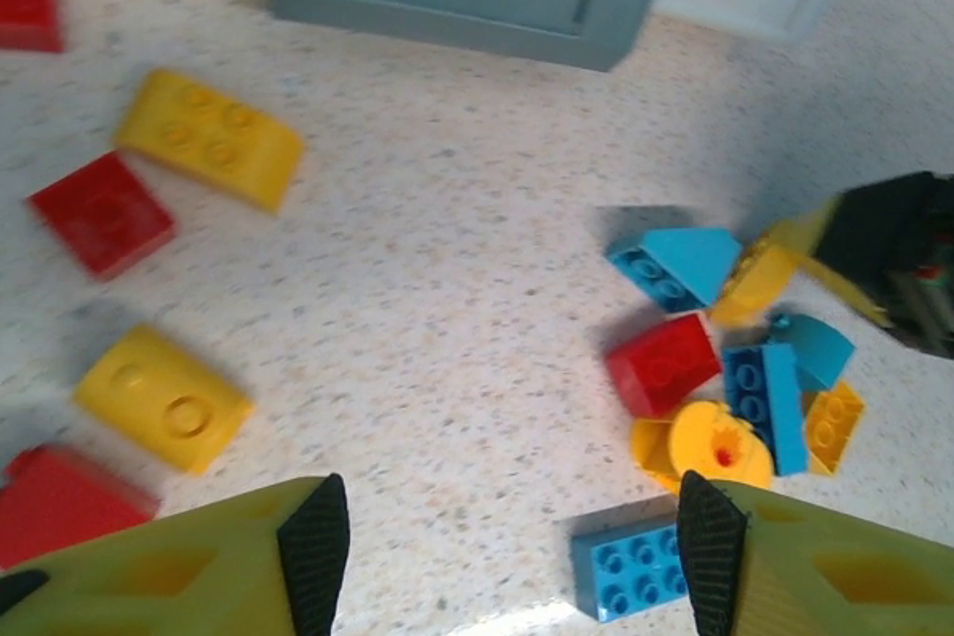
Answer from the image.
If you extend the line from the blue brick located at (628,572) through the yellow brick located at (222,142) beyond the yellow brick located at (222,142), does it keep heading right or left horizontally?
[a] left [b] right
a
If I drag the yellow brick located at (222,142) straight away from the blue brick located at (628,572), which way does it move in the image, right or left?
[a] right [b] left
b
